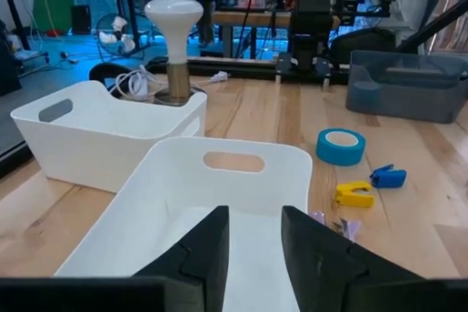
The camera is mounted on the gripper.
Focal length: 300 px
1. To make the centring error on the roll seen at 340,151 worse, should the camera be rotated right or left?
left
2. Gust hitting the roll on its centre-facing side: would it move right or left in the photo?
right
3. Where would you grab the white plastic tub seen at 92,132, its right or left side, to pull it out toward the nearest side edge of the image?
left
